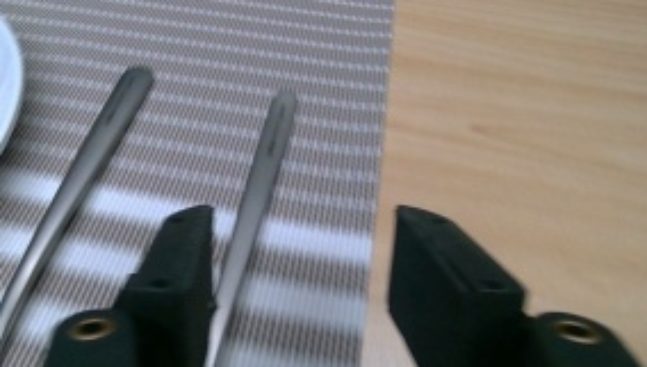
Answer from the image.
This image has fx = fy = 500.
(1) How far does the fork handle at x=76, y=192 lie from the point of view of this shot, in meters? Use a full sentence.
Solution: Looking through the camera, the fork handle at x=76, y=192 is about 0.160 m away.
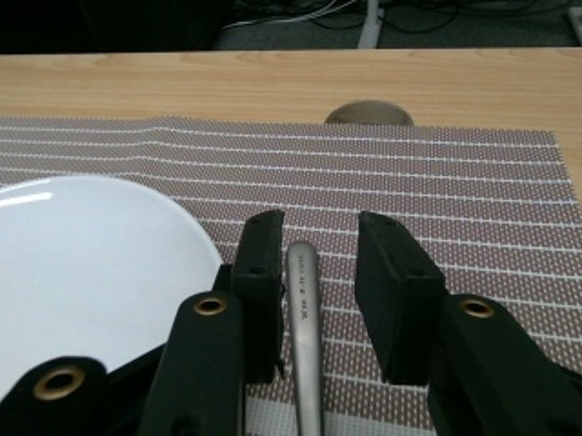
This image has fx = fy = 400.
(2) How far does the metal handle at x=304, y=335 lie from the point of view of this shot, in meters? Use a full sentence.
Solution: Looking through the camera, the metal handle at x=304, y=335 is about 0.137 m away.
